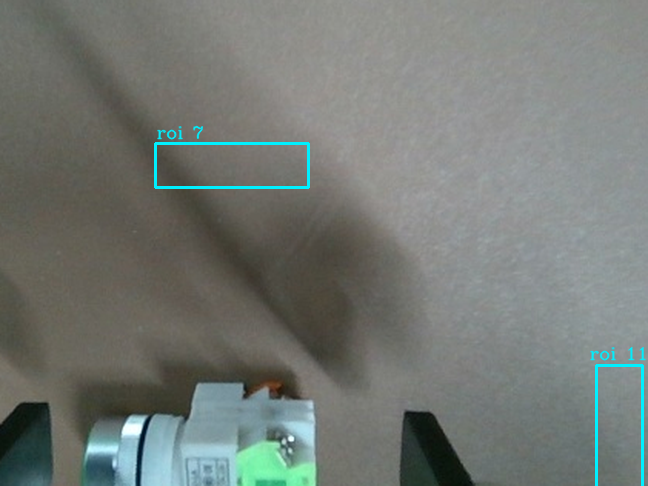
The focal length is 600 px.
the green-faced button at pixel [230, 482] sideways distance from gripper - right 0.2 cm
